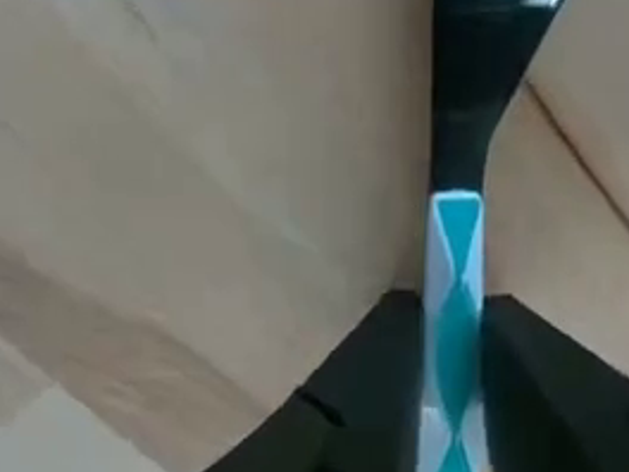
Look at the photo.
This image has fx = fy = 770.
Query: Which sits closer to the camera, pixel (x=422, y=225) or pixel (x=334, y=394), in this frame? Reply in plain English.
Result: Of pixel (x=422, y=225) and pixel (x=334, y=394), the one in front from the camera's view is pixel (x=334, y=394).
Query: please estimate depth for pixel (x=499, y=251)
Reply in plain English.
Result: The camera is separated from pixel (x=499, y=251) by 10.6 centimeters.
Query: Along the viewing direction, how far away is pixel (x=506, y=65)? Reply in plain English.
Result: In camera coordinates, pixel (x=506, y=65) has a depth of 9.0 centimeters.
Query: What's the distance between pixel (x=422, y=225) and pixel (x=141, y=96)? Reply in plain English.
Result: A string stretched from pixel (x=422, y=225) to pixel (x=141, y=96) would measure 4.0 centimeters.
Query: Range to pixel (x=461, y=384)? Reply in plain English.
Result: The distance between the camera and pixel (x=461, y=384) comes out to 10.3 centimeters.
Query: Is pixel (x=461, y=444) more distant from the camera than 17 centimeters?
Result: no
